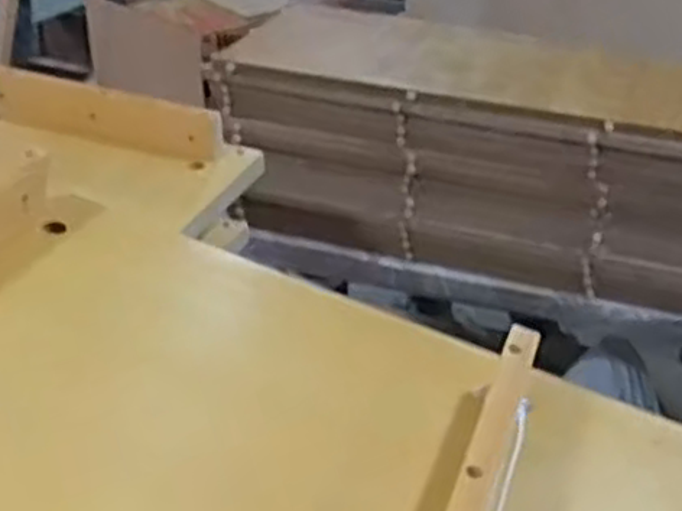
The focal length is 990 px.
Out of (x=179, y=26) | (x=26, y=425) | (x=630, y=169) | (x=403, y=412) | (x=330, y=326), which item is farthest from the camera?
(x=179, y=26)

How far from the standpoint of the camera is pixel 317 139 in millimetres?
1460

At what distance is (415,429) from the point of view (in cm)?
67.2

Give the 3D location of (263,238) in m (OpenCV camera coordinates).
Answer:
(-0.120, -0.027, 1.562)

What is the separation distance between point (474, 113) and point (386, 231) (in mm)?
234

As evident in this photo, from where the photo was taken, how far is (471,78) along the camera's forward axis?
1.391 meters

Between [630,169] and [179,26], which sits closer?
[630,169]

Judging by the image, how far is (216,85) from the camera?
1.486 meters

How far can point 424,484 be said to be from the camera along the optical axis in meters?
0.607

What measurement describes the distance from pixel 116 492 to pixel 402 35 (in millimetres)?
1148

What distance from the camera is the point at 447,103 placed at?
1360 mm

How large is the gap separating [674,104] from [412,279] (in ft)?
1.492

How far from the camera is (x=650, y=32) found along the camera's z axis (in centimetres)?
189.7

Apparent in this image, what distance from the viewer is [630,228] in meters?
1.354

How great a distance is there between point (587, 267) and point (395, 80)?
14.95 inches

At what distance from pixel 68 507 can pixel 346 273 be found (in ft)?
3.295

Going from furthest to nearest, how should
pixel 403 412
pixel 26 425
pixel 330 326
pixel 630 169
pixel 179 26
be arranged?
pixel 179 26, pixel 630 169, pixel 330 326, pixel 403 412, pixel 26 425

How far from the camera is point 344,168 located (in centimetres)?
147.2

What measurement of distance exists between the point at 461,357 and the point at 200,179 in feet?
1.557

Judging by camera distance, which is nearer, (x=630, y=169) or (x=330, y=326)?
(x=330, y=326)

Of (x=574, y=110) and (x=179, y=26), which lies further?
(x=179, y=26)

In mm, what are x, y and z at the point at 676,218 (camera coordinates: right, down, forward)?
(452, -50, 1324)

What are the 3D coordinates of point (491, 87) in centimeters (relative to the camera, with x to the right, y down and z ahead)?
(21.0, -23.3, 136.7)
